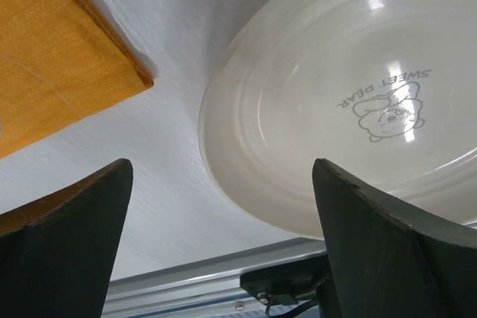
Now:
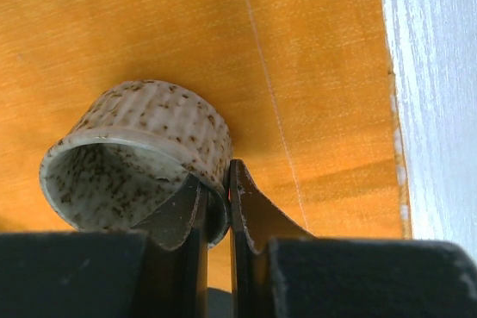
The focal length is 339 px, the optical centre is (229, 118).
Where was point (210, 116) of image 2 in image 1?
out of view
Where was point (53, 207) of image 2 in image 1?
out of view
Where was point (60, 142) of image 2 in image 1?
out of view
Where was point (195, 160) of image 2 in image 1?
moved
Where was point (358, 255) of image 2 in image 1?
on the gripper
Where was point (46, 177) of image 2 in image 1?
out of view
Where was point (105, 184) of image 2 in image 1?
out of view
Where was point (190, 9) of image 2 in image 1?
out of view
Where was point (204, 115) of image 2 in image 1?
out of view
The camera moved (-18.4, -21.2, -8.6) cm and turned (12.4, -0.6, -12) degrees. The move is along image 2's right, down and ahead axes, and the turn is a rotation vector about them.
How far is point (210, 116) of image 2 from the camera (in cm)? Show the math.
Same point in image 1: out of view, so can't triangulate
Depth by eye ≈ 13.8 cm
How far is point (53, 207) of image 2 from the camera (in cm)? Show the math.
Same point in image 1: out of view, so can't triangulate
Depth by eye ≈ 13.1 cm
